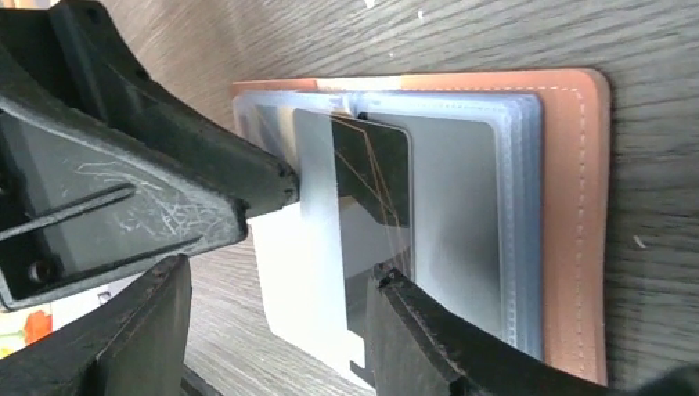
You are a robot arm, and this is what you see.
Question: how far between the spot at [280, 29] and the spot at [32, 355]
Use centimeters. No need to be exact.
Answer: 15 centimetres

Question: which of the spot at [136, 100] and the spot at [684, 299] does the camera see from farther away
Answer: The spot at [136, 100]

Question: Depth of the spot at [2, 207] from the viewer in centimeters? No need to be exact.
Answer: 17 centimetres

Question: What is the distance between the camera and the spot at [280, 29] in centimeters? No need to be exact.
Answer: 21 centimetres

